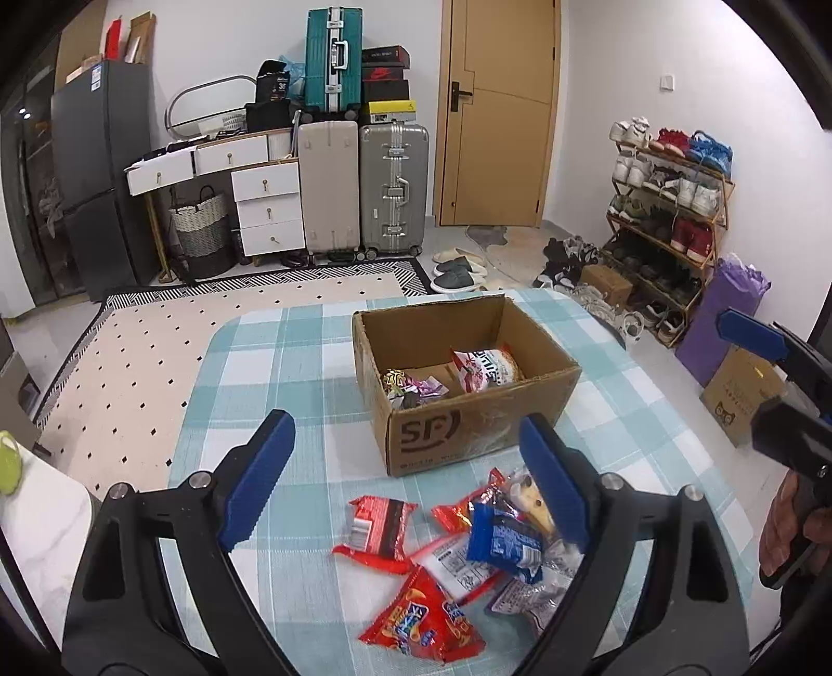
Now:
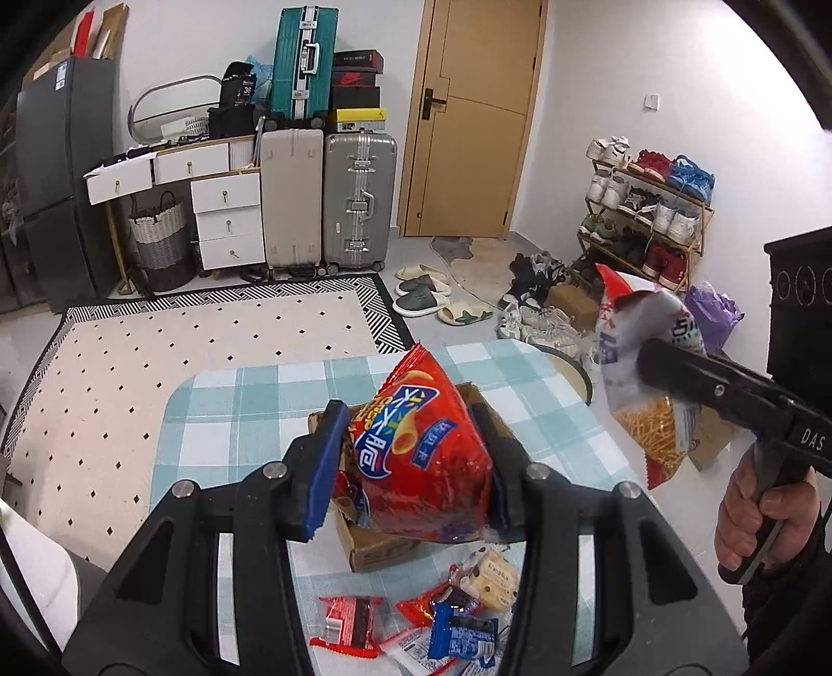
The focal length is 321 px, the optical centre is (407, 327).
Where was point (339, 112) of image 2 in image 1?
[371, 105]
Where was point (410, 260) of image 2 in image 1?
[446, 245]
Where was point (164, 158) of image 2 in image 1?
[204, 151]
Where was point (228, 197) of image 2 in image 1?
[267, 186]
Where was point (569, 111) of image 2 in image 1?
[591, 97]
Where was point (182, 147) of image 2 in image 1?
[222, 140]
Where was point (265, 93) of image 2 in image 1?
[299, 90]
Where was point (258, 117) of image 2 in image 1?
[294, 111]
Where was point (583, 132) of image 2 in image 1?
[606, 117]
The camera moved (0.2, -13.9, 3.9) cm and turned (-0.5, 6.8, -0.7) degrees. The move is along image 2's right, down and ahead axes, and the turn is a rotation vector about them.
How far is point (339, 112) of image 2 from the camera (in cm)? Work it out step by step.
In image 1: (371, 105)
Lens distortion: too large to triangulate
Estimated depth ~ 156.0 cm
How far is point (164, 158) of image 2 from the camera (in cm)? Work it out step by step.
In image 1: (204, 151)
Lens distortion: too large to triangulate
Estimated depth ~ 120.2 cm
